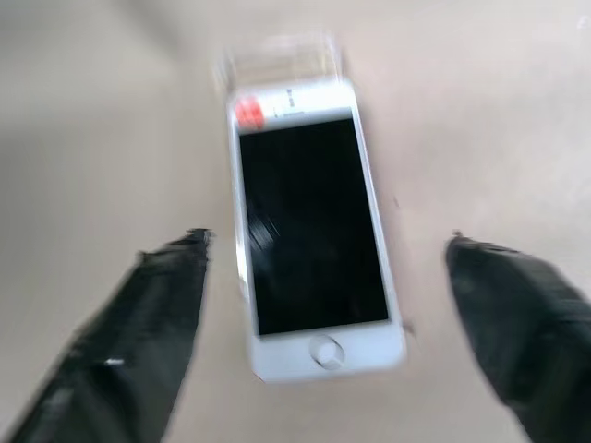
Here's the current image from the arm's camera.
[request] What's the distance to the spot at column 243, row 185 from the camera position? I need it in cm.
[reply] Approx. 16.3 cm
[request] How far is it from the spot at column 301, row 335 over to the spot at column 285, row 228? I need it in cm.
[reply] Approx. 4.5 cm
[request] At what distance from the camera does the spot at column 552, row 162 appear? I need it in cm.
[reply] Approx. 16.0 cm
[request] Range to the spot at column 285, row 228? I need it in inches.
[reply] Approx. 6.2 in
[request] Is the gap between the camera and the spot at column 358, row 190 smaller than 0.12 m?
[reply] No
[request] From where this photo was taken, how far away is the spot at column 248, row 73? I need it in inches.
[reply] Approx. 7.2 in
